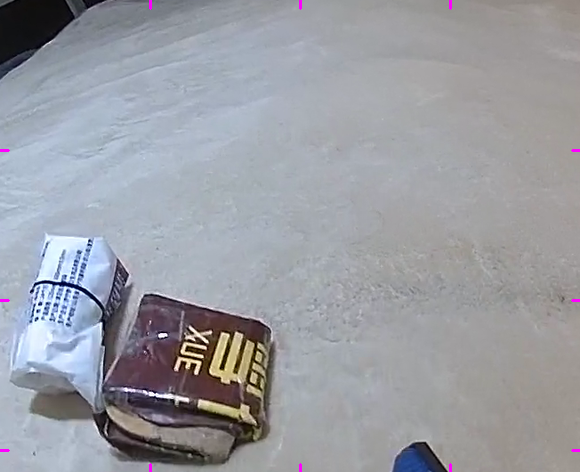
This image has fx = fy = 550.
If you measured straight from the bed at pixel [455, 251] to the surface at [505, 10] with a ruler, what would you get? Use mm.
~461 millimetres

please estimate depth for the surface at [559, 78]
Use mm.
~377 millimetres

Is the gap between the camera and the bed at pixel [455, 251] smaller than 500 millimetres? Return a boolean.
true

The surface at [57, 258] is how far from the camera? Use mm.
~231 millimetres

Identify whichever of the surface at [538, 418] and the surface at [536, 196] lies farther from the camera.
the surface at [536, 196]

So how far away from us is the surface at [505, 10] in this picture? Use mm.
~562 millimetres

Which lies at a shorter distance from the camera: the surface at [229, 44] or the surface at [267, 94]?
the surface at [267, 94]

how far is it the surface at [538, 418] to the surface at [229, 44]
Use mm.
~584 millimetres

